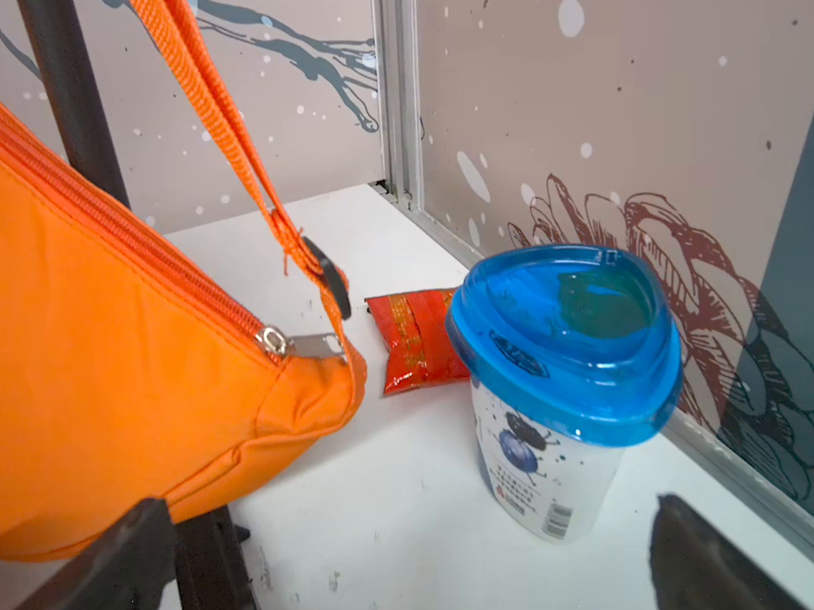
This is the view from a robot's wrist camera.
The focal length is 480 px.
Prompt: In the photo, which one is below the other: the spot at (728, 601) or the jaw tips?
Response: the spot at (728, 601)

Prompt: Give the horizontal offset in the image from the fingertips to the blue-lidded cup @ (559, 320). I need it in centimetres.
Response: 6.8 right

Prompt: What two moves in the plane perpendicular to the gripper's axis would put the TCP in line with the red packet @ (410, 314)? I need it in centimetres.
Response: 0.1 left, 10.4 down

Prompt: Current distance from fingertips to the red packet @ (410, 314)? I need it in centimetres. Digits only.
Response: 24.4

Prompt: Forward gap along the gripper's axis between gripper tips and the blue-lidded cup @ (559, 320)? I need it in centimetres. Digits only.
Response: 12.5

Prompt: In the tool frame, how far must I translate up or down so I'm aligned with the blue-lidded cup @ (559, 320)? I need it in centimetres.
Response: 4.2 down

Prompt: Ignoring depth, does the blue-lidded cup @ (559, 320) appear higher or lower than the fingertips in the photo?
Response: higher

